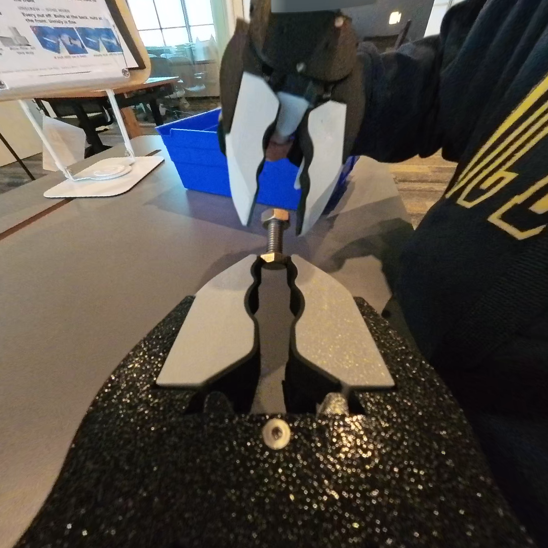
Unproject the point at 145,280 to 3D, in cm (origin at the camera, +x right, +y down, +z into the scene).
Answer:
(-14.5, 0.8, 26.1)

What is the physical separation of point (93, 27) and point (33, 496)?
2.139 feet

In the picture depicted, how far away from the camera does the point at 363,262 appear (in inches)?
10.60

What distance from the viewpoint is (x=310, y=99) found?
164mm

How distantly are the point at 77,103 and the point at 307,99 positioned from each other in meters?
2.725

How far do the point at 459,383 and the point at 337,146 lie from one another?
0.156 m

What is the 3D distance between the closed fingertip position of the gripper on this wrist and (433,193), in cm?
229.3

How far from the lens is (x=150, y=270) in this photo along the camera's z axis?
10.80 inches

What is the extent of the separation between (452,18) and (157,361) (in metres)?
0.384

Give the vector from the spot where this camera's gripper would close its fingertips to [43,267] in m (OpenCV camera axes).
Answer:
(-0.289, 0.000, 0.144)

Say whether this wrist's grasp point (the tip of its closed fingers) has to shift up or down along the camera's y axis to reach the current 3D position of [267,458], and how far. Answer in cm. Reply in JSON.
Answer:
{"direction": "down", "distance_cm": 4.6}

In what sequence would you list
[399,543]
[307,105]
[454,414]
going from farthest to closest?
[307,105], [454,414], [399,543]

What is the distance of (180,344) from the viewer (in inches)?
2.91

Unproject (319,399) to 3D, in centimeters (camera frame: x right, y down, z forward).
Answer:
(1.4, 3.9, 7.2)

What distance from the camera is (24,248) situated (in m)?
0.319

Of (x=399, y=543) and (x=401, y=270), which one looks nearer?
(x=399, y=543)

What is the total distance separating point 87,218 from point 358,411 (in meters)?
0.469

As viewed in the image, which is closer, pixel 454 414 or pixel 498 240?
pixel 454 414

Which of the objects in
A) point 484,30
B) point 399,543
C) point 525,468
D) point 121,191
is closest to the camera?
point 399,543

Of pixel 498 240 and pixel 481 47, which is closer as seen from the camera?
pixel 498 240

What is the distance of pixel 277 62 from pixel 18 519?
30.6 centimetres

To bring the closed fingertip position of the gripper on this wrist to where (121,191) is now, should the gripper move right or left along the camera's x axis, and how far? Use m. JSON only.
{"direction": "left", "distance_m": 0.289}

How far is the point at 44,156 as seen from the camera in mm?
2043

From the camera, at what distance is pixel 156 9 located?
459.7 cm

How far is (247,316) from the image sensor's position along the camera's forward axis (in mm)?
85

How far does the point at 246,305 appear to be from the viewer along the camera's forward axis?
9.0cm

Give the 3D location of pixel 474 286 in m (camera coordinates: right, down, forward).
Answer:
(0.098, 0.006, 0.113)
